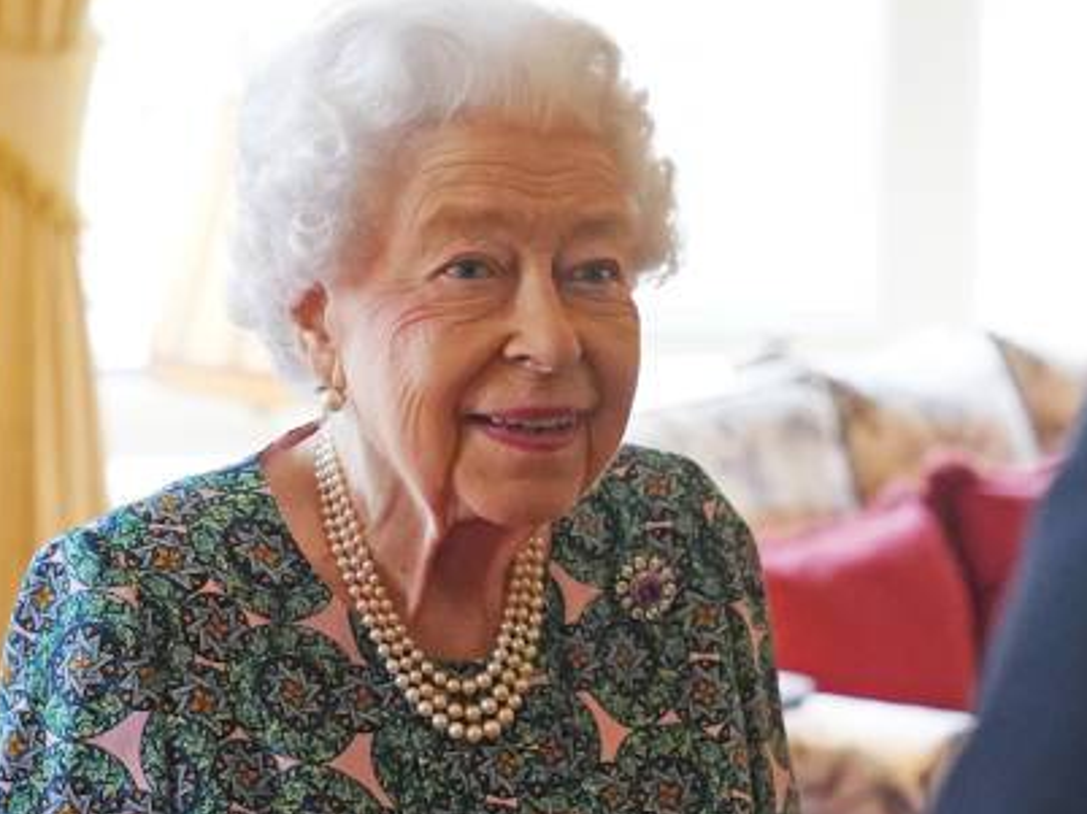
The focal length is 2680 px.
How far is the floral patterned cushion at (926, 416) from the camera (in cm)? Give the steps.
Opposite edges: (838, 430), (1017, 386)
Real size ≈ 32.2 cm
Size in the image = √((1017 − 838)² + (430 − 386)²) = 184 px
Distance = focal length × real size ÷ size in the image = 2680 × 32.2 ÷ 184 = 469.0 cm
